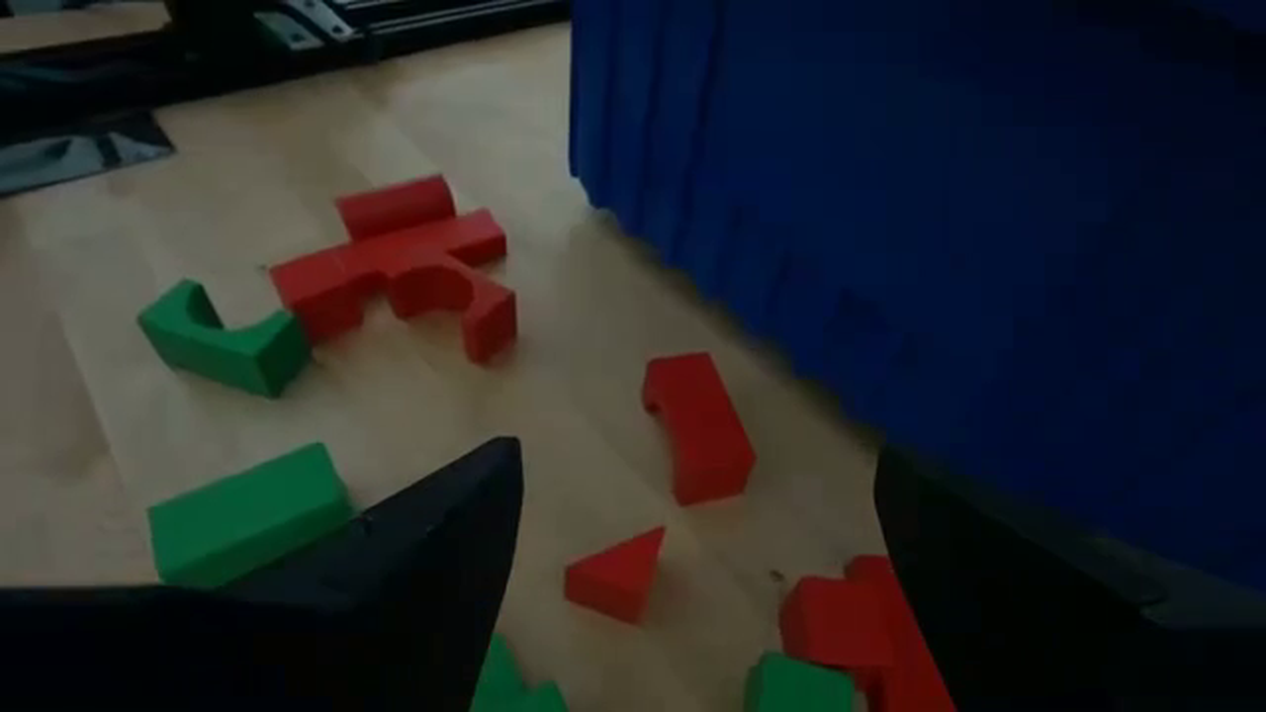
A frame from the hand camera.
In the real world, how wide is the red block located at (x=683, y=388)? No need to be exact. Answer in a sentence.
The width across the red block located at (x=683, y=388) works out to 0.03m.

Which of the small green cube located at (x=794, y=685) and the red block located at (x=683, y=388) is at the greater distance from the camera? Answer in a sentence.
When the small green cube located at (x=794, y=685) and the red block located at (x=683, y=388) are compared by camera distance, the farther is the red block.

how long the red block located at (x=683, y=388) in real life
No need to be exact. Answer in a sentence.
The physical length of the red block located at (x=683, y=388) comes to roughly 0.07m.

